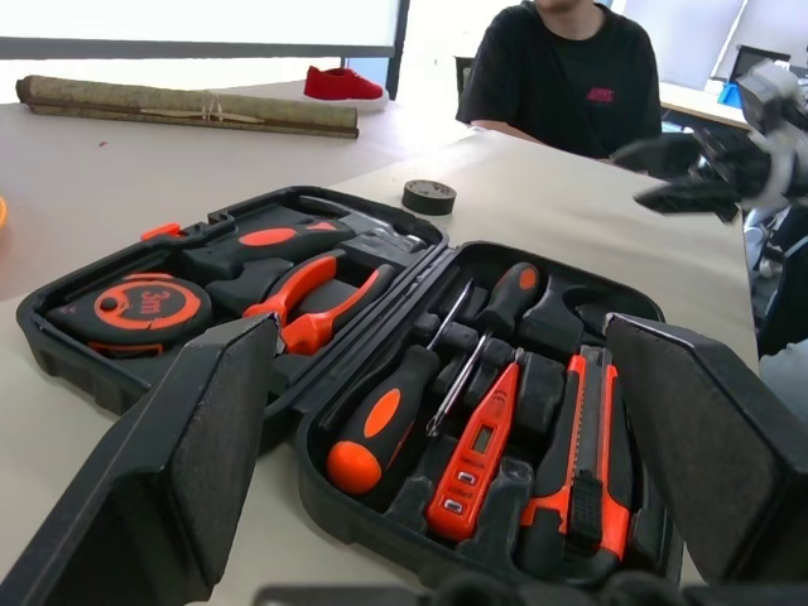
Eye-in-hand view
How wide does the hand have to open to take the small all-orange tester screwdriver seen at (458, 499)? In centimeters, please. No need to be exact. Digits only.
2
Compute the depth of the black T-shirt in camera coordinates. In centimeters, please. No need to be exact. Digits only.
94
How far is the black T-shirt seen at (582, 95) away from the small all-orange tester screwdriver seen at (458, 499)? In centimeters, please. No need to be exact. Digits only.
95
